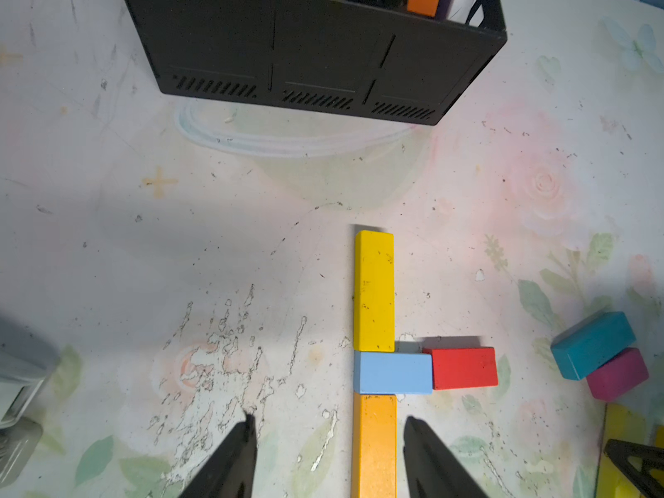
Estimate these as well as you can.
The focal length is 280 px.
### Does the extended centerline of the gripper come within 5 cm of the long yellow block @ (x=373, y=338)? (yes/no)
No

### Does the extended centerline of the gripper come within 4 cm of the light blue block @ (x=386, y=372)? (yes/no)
No

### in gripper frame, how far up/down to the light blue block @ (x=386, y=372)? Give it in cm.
The TCP, moving up or down in the gripper's frame to center on the light blue block @ (x=386, y=372), needs to go 7.8 cm down.

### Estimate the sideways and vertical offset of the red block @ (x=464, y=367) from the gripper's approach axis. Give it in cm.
In the end effector's frame, pointing the fingers straight at the red block @ (x=464, y=367) calls for a shift of 10.7 cm right and 8.6 cm down.

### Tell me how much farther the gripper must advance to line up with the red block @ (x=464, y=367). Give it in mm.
The red block @ (x=464, y=367) lies ahead of the gripper tips, along the gripper axis, by 102 mm.

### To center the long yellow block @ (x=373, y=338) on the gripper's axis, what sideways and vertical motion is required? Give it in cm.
The in-plane displacement from the gripper axis to the long yellow block @ (x=373, y=338) amounts to 3.1 cm right and 5.8 cm down.

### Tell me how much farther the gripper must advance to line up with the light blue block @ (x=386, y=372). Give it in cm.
The approach depth from the fingertips to the light blue block @ (x=386, y=372) is about 9.0 cm.

